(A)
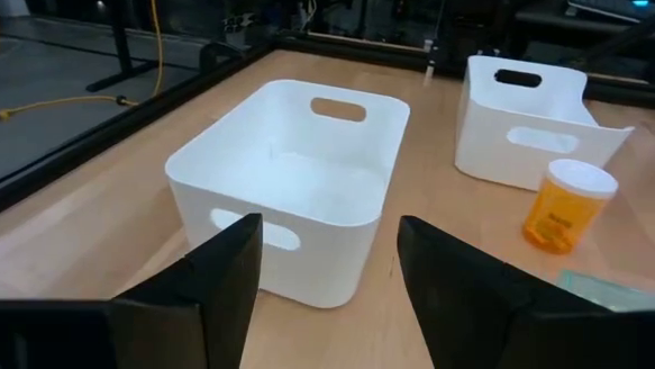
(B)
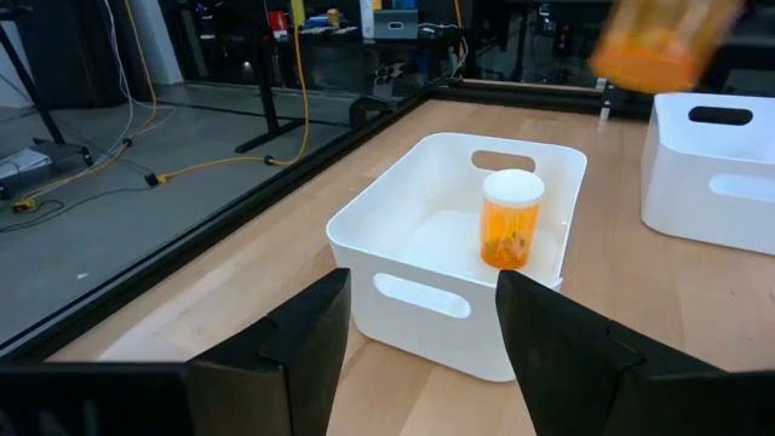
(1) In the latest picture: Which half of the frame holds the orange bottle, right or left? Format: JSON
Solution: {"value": "right"}
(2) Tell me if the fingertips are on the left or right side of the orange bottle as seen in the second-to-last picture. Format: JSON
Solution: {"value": "left"}
